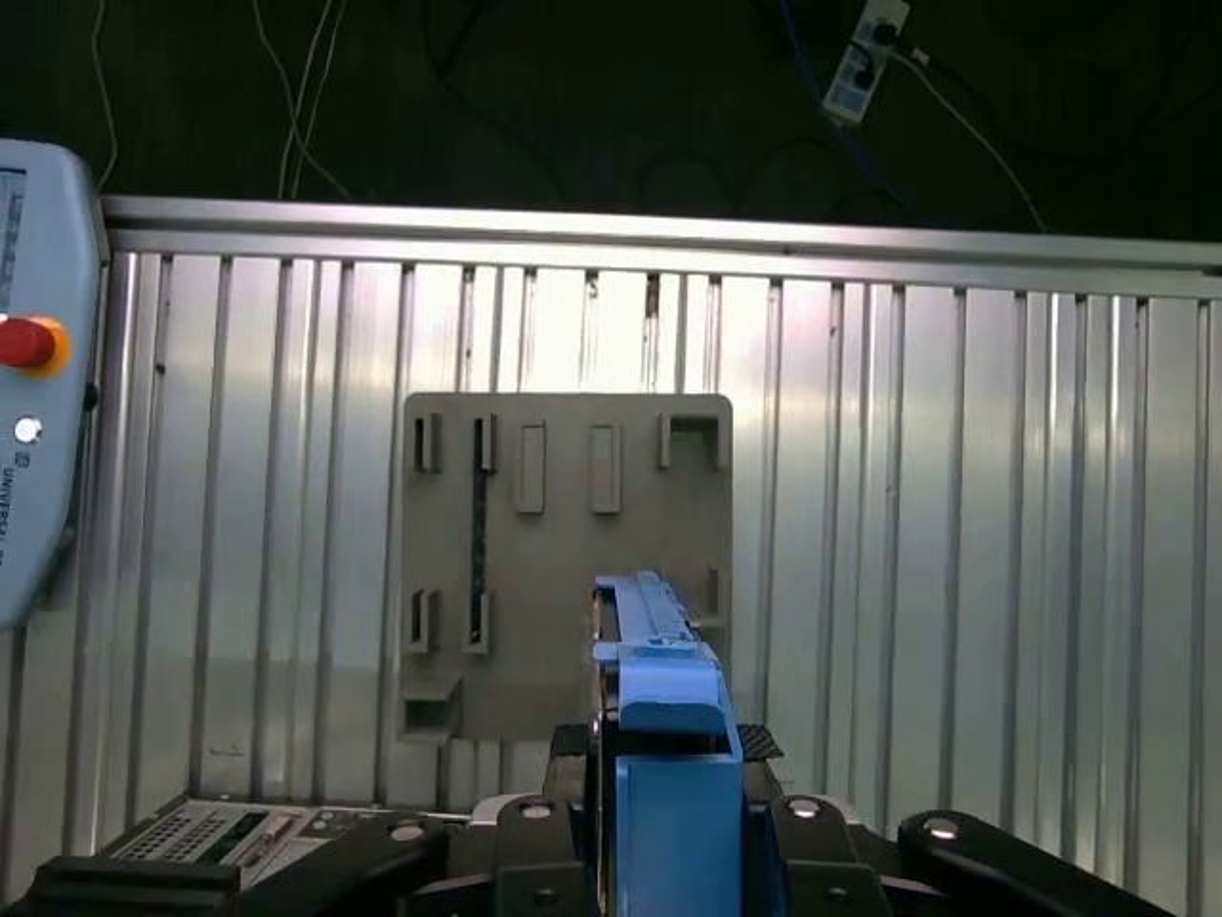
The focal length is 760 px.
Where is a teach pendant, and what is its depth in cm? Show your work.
Location: (27, 383)
Opposite edges: (51, 146), (51, 564)
Size in pixels = 564 - 146 = 418 px
True size ~ 25.3 cm
Depth = focal length * true size / size in pixels = 760 * 25.3 / 418 = 46.0 cm
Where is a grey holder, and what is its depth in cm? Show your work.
Location: (562, 554)
Opposite edges: (400, 568), (730, 571)
Size in pixels = sqrt((730 - 400)**2 + (571 - 568)**2) = 330 px
True size ~ 20.5 cm
Depth = focal length * true size / size in pixels = 760 * 20.5 / 330 = 47.2 cm
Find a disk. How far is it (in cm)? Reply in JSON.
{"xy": [659, 717], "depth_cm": 12.6}
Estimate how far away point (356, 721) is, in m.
0.480
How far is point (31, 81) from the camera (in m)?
1.382
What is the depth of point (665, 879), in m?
0.119
